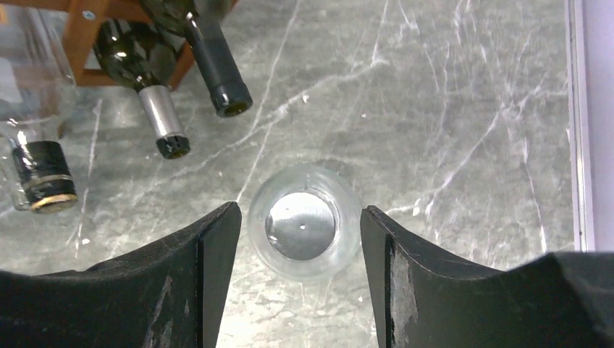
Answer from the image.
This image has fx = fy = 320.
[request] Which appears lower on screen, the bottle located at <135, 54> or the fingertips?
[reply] the fingertips
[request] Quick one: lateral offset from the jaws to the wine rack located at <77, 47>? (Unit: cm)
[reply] left: 19.6 cm
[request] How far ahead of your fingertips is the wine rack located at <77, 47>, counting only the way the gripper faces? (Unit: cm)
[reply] approximately 17.1 cm
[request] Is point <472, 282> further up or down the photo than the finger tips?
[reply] down
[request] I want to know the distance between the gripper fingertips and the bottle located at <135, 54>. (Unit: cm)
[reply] approximately 25.9 cm
